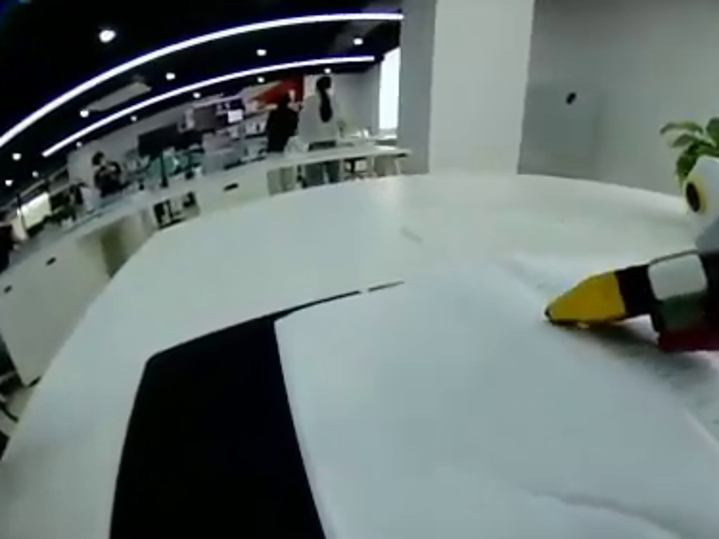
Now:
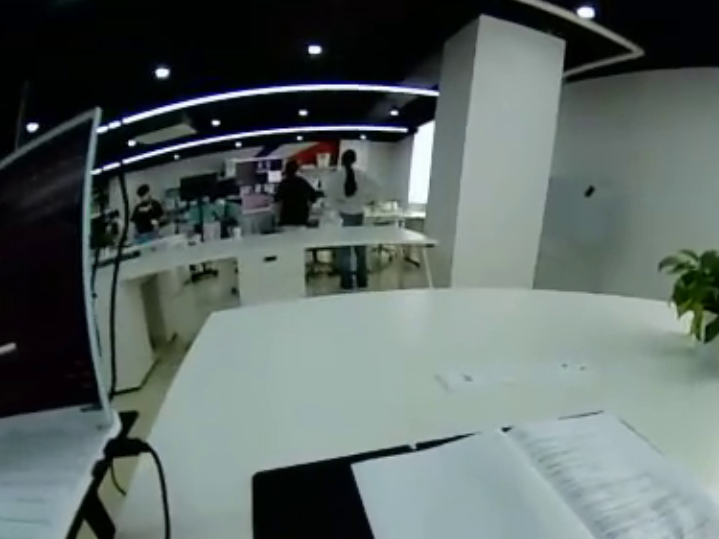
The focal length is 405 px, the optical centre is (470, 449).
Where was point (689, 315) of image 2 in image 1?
hidden
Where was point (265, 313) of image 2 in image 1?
[215, 219]
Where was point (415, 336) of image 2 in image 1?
[379, 205]
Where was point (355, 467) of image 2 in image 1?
[280, 322]
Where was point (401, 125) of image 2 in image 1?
[367, 54]
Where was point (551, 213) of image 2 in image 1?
[531, 122]
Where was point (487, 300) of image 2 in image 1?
[466, 179]
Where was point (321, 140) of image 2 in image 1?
[283, 79]
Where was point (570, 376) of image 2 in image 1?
[573, 229]
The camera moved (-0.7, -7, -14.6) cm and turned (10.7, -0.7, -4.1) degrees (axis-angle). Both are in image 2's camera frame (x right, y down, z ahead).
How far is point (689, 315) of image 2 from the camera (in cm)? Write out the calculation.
Match in image 1: hidden, so can't triangulate
Depth ≈ 131.9 cm
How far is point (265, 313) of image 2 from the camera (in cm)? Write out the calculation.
Match in image 1: (215, 219)
Lens distortion: too large to triangulate
Depth ≈ 85.2 cm
